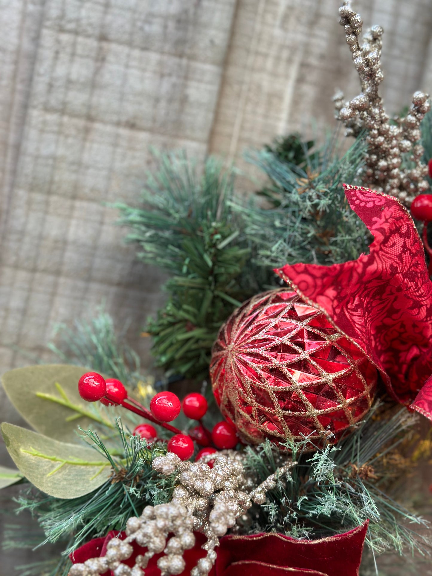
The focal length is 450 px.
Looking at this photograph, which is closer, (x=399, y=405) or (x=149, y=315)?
(x=399, y=405)

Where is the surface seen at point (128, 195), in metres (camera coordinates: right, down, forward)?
(-0.11, -0.12, 0.58)

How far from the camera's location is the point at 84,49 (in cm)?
55

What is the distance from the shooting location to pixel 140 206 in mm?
583

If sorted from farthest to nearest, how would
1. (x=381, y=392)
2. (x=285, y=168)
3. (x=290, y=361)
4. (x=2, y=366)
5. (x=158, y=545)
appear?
1. (x=2, y=366)
2. (x=285, y=168)
3. (x=381, y=392)
4. (x=290, y=361)
5. (x=158, y=545)

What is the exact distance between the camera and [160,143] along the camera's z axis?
0.58 m

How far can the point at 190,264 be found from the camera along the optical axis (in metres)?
0.48

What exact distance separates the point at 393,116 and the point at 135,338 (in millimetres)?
418

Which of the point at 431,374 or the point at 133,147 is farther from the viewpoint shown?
the point at 133,147

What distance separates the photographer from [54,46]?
544 mm

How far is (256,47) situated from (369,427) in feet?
1.58

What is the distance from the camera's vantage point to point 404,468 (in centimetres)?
47

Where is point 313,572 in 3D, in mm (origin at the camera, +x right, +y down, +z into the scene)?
(67, 196, 308)

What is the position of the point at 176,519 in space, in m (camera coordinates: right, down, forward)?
(-0.02, 0.15, 0.28)

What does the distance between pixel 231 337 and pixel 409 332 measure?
0.14 metres

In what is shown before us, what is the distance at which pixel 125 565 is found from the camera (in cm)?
29

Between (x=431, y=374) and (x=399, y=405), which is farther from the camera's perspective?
(x=399, y=405)

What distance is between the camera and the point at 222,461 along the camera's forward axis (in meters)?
0.34

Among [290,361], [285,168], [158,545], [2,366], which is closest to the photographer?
[158,545]

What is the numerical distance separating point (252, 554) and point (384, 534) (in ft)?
0.39

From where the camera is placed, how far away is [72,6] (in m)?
0.54

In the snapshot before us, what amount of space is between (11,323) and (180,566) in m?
0.42

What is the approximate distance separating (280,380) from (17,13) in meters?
0.54
